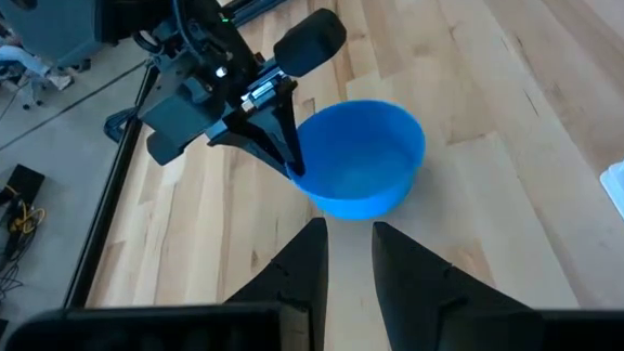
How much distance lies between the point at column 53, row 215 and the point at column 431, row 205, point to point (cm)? 313.6cm
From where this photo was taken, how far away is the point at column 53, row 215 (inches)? 104.8in
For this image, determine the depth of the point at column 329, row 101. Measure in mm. 431mm
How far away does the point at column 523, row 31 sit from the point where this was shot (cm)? 33.9cm
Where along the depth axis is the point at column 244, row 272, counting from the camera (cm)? 36.4cm
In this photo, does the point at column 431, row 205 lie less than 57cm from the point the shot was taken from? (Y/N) Y
